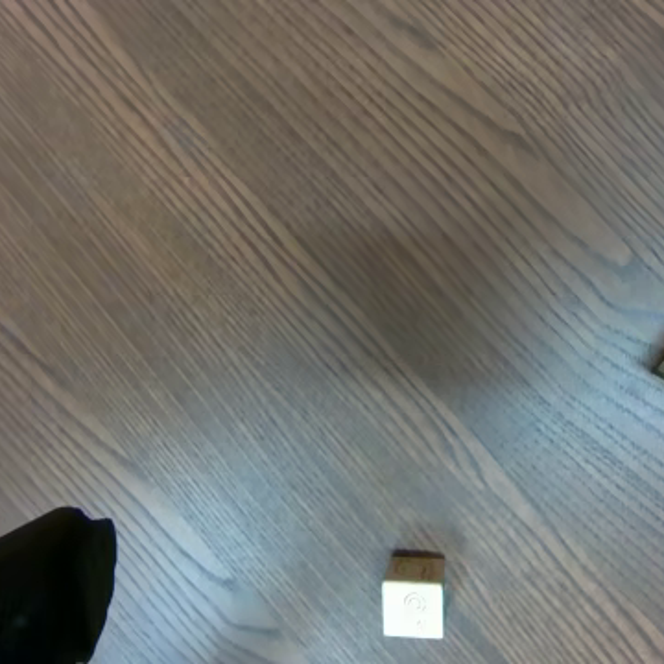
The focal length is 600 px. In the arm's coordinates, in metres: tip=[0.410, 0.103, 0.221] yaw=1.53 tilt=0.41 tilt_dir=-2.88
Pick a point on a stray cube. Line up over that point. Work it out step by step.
Stray cube: at (412, 587)
Spot straight below the gripper: (440, 370)
Gap right in the picture ~ -0.011 m
Gap up in the picture ~ -0.108 m
Picture right, in the arm's axes = (cos(yaw), sin(yaw)) = (cos(1.53), sin(1.53)) = (0.041, 0.999)
Picture up, in the arm's axes = (-sin(yaw), cos(yaw)) = (-0.999, 0.041)
Move = gap right * picture right + gap up * picture up = -0.011 * (0.041, 0.999) + (-0.108) * (-0.999, 0.041) = (0.107, -0.015) m
Target = tip + move = (0.410, 0.103) + (0.107, -0.015) = (0.517, 0.088) m
Length of the move = sqrt(0.107**2 + (-0.015)**2) = 0.108 m
Lined up already (within 0.02 m)? 0.108 >= 0.02, so no
